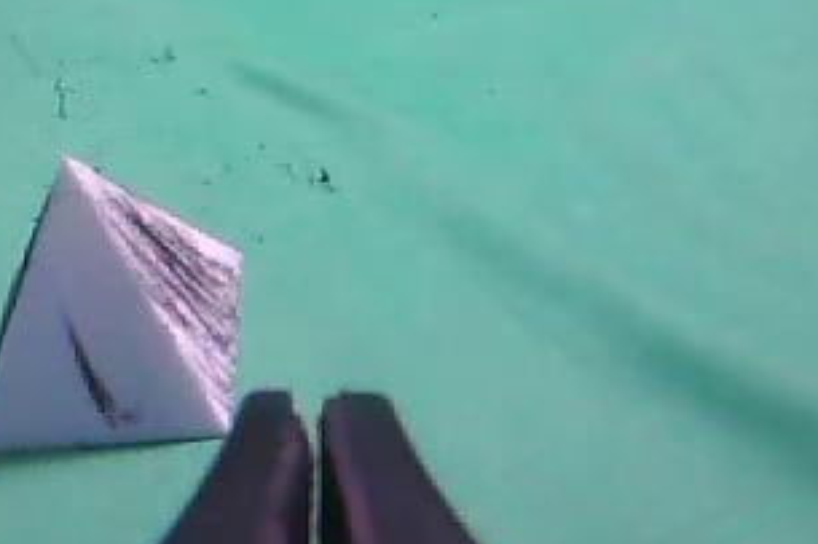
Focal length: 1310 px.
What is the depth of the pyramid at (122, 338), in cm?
29.7
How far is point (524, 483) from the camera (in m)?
0.268
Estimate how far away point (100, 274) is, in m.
0.284
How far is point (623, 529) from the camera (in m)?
0.257
